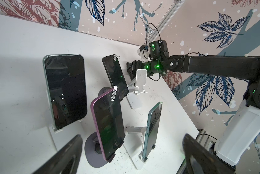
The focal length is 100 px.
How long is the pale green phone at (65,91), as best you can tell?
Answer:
0.142 m
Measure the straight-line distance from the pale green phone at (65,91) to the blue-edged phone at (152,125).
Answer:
0.222 m
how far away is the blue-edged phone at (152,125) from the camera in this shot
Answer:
0.278 m
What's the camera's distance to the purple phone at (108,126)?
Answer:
0.222 m
